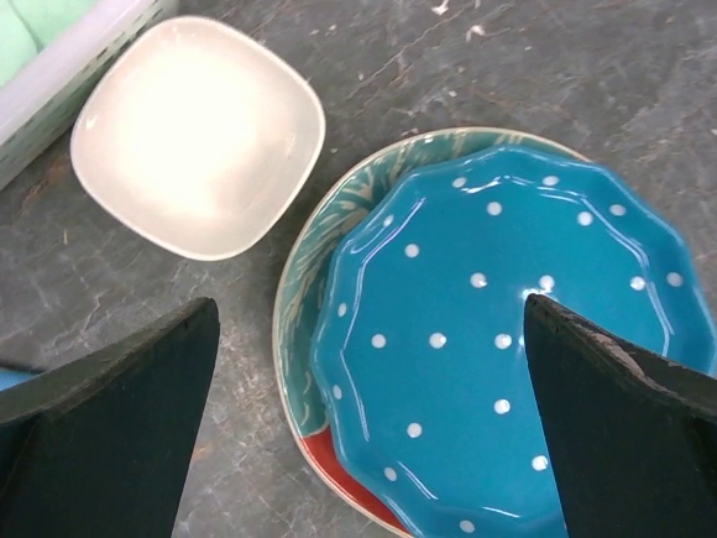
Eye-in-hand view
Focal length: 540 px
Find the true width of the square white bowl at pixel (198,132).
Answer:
The square white bowl at pixel (198,132) is approximately 10.1 cm in width.
